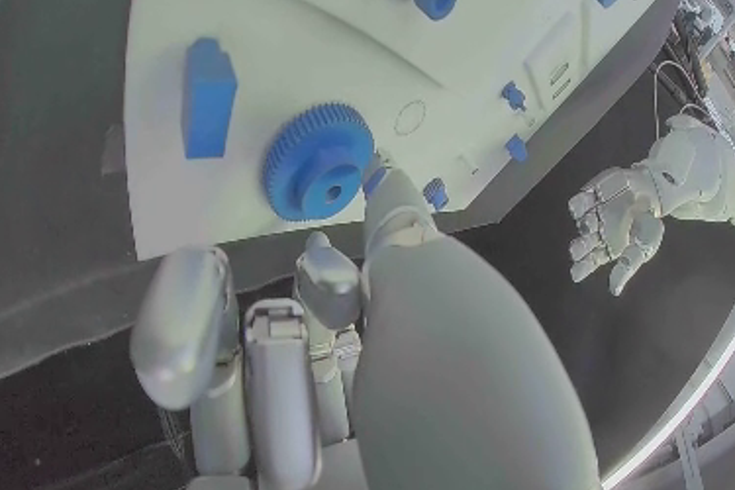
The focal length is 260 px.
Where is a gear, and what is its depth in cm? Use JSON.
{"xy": [316, 161], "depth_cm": 11.5}
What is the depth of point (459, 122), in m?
0.193
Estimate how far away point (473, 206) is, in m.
0.422
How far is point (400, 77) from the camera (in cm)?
12.4
